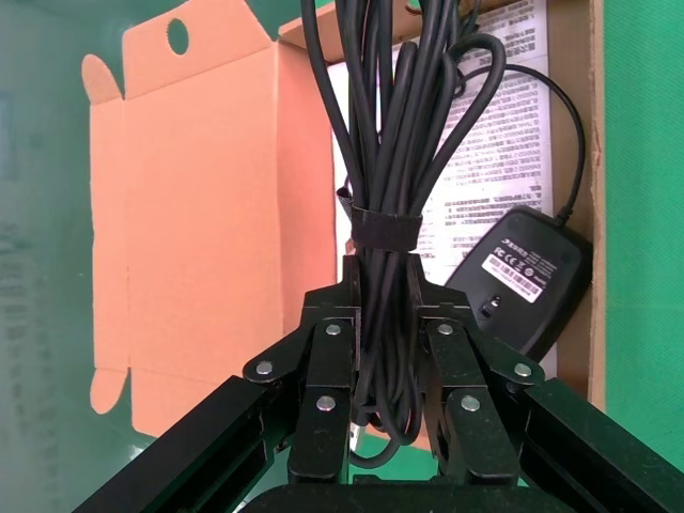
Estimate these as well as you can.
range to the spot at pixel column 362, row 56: 13.7 centimeters
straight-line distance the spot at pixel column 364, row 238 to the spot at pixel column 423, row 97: 4.4 centimeters
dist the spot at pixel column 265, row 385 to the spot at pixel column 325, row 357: 1.5 centimeters
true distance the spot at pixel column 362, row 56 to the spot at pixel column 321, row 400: 9.8 centimeters
